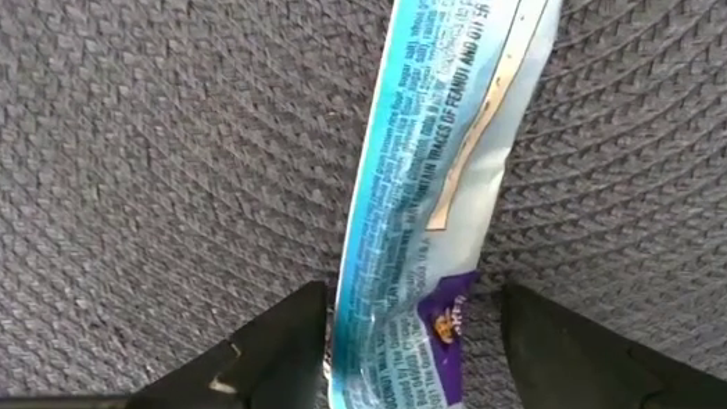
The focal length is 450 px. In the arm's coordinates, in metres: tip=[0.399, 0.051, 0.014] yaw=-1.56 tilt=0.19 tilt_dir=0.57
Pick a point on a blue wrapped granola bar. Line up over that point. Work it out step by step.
Blue wrapped granola bar: at (432, 205)
Spot straight below the gripper: (414, 301)
Offset right in the picture ≈ 0.003 m
Offset up in the picture ≈ 0.025 m
Picture right, in the arm's axes = (cos(yaw), sin(yaw)) = (cos(-1.56), sin(-1.56)) = (0.011, -1.000)
Picture up, in the arm's axes = (-sin(yaw), cos(yaw)) = (1.000, 0.011)
Move = offset right * picture right + offset up * picture up = 0.003 * (0.011, -1.000) + 0.025 * (1.000, 0.011) = (0.025, -0.003) m
Goal = tip + move = (0.399, 0.051) + (0.025, -0.003) = (0.424, 0.048) m
Distance to move = sqrt(0.025^2 + (-0.003)^2) = 0.025 m
Lined up to begin with (within 0.02 m)? 0.025 >= 0.02, so no
